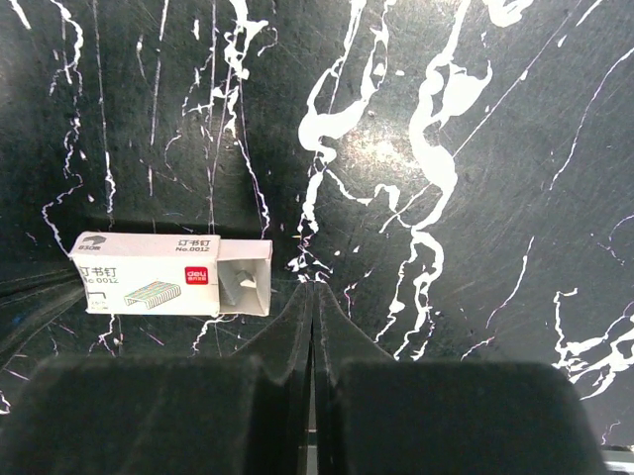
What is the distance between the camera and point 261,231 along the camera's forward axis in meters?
0.160

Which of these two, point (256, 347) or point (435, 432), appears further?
point (256, 347)

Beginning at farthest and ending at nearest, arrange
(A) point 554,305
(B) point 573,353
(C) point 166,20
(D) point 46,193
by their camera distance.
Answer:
(B) point 573,353 > (A) point 554,305 > (D) point 46,193 > (C) point 166,20

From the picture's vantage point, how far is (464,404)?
31 mm

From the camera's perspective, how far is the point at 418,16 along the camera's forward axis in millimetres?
123

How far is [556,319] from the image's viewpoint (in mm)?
198

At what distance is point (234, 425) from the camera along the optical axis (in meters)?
0.030

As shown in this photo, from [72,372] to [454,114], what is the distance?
140 millimetres

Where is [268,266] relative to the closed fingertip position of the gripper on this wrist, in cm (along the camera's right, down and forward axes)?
(-1.8, -1.0, 0.5)

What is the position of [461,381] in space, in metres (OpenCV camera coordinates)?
(0.012, 0.012, 0.032)

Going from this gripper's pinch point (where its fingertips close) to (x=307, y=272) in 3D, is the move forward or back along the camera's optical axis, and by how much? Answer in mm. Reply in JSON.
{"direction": "forward", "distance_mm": 23}

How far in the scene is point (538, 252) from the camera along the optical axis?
17.5cm

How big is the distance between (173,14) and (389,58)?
0.070 meters

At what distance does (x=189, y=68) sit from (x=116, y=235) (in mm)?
68

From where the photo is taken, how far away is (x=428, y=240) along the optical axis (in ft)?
0.550

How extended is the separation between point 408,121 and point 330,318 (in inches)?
3.09

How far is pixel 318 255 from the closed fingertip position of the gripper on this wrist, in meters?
0.023

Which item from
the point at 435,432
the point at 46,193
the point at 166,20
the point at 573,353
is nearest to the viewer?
the point at 435,432

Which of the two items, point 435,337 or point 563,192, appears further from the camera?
point 435,337

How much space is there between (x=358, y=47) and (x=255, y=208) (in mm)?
69

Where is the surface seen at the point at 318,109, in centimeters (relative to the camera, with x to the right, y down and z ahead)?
(0.0, -4.6, 13.6)

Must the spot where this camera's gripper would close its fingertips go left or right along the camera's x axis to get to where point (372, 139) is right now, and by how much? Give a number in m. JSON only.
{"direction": "right", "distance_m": 0.022}

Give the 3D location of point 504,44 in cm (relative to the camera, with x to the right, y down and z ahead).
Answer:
(6.3, -6.6, 12.8)

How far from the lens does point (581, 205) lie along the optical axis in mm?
163

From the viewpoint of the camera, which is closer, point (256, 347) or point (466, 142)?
point (256, 347)

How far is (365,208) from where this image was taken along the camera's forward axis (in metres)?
0.157

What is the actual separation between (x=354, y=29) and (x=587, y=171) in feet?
0.360
